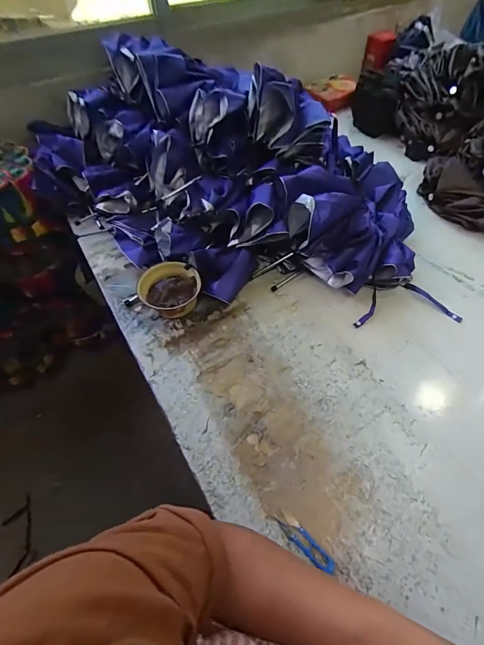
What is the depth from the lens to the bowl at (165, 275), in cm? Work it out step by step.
Edges: (136, 288), (201, 288)
Real span across the view ≈ 15.6 cm
Span in pixels = 201 - 136 = 65 px
Focal length ≈ 320 px
Depth = focal length · real span / span in pixels = 320 · 15.6 / 65 = 76.8 cm
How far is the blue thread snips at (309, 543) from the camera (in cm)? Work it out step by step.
Edges: (278, 515), (335, 574)
Real span across the view ≈ 13.4 cm
Span in pixels = √((335 - 278)² + (574 - 515)²) = 82 px
Depth = focal length · real span / span in pixels = 320 · 13.4 / 82 = 52.3 cm
